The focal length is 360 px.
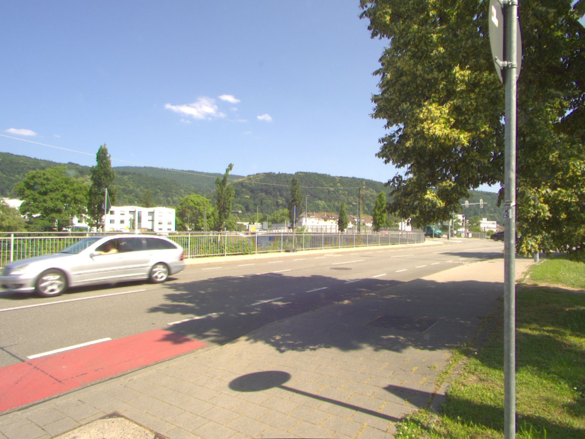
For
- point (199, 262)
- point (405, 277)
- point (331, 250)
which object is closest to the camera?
point (405, 277)

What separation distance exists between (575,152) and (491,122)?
42.9 inches

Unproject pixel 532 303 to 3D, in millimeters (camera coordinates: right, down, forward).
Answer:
(4489, 1510, 6684)

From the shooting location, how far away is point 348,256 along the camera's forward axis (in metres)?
21.6

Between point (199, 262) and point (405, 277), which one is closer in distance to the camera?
point (405, 277)

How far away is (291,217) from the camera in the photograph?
2756 cm

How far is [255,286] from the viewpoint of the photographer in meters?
9.78

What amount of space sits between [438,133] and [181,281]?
29.5ft

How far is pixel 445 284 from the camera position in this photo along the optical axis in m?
9.73

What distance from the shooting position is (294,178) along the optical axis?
2749 centimetres

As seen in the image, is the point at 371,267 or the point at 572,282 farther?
the point at 371,267

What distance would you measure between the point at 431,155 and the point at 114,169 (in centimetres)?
1620

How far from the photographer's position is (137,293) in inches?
334

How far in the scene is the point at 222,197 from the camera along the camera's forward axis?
22.0m

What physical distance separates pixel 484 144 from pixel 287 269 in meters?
10.3

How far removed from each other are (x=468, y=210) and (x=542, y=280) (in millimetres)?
8352

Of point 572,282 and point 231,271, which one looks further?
point 231,271

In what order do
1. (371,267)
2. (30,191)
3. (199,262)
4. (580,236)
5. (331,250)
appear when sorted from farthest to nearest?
(30,191) → (331,250) → (199,262) → (371,267) → (580,236)

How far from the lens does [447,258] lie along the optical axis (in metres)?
20.9

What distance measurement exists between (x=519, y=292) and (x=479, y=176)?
553 cm

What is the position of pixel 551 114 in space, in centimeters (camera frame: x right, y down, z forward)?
(302, -118, 421)

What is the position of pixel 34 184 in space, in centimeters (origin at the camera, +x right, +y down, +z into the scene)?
(-5652, -737, 7875)

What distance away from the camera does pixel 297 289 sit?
9.50 metres
